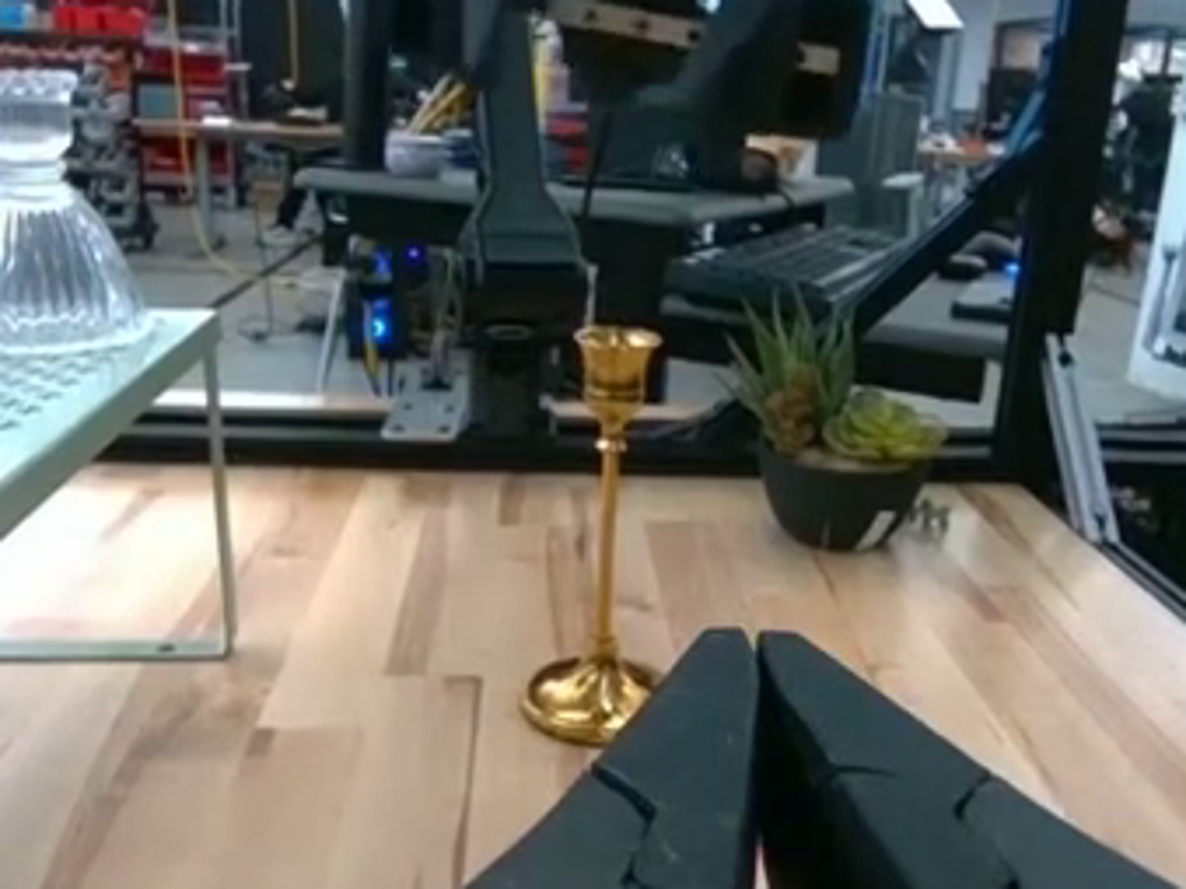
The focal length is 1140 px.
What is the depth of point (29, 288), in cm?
37.4
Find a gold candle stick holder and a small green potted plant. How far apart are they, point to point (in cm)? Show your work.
Gold candle stick holder: at (586, 694), depth ≈ 42.9 cm
Small green potted plant: at (848, 446), depth ≈ 57.5 cm
Offset across the image ≈ 15.8 cm
Depth offset = 57.5 − 42.9 = 14.6 cm
Distance = √(offset across the image² + depth offset²) = √(15.8² + 14.6²) = 21.5 cm
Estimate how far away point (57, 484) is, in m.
0.274
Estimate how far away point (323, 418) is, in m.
0.684
